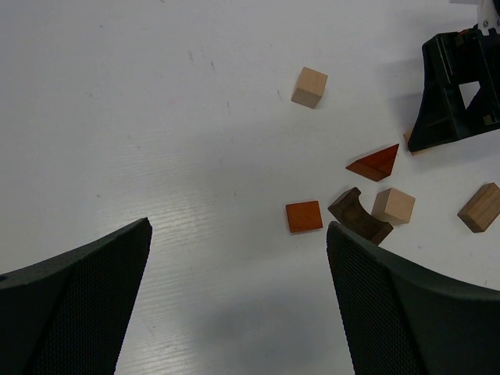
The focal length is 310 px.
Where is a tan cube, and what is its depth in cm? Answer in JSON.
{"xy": [310, 87], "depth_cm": 34.4}
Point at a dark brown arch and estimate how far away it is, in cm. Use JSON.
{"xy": [358, 219], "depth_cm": 33.6}
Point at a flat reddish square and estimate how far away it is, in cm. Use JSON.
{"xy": [304, 216], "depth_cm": 32.2}
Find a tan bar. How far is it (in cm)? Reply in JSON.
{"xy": [478, 206], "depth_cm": 35.6}
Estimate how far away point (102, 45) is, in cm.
35.2
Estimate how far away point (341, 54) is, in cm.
39.4
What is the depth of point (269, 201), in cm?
33.8
